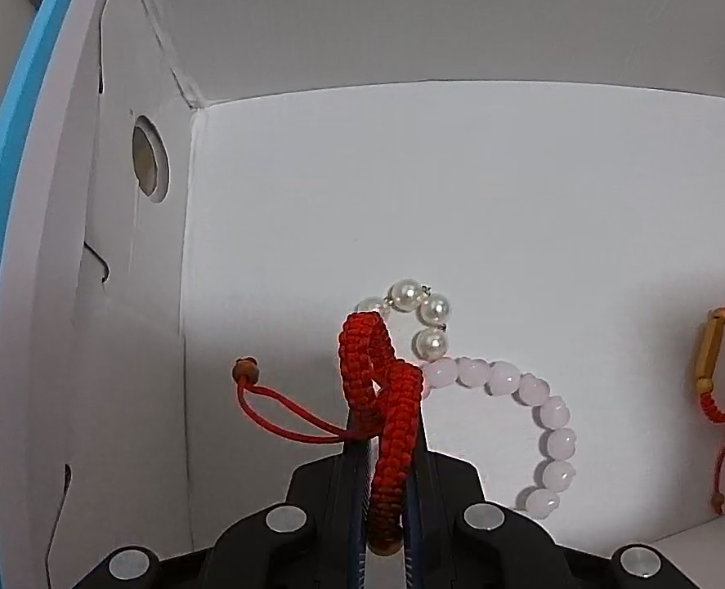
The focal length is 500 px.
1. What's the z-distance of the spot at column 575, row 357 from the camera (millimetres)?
186 mm
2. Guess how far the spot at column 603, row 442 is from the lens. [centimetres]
17.5 cm
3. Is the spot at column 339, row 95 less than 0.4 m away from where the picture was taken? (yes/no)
yes
